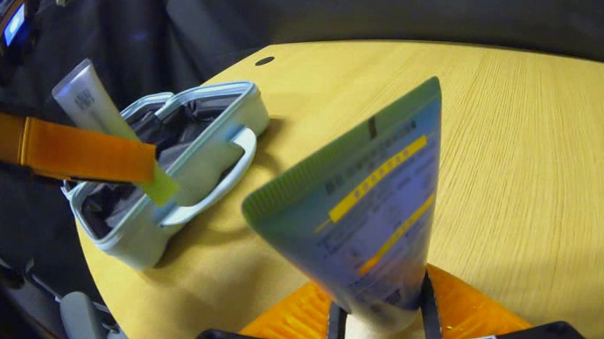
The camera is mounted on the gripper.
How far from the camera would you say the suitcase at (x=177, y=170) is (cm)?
Approximately 29.7 cm
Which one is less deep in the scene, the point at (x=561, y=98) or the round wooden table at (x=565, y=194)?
The round wooden table at (x=565, y=194)
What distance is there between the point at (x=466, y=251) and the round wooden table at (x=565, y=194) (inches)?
Approximately 4.6 in
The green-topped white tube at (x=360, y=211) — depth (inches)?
Approximately 2.8 in
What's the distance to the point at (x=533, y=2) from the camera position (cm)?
Approximately 28.2 cm
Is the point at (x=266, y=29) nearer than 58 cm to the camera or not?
No
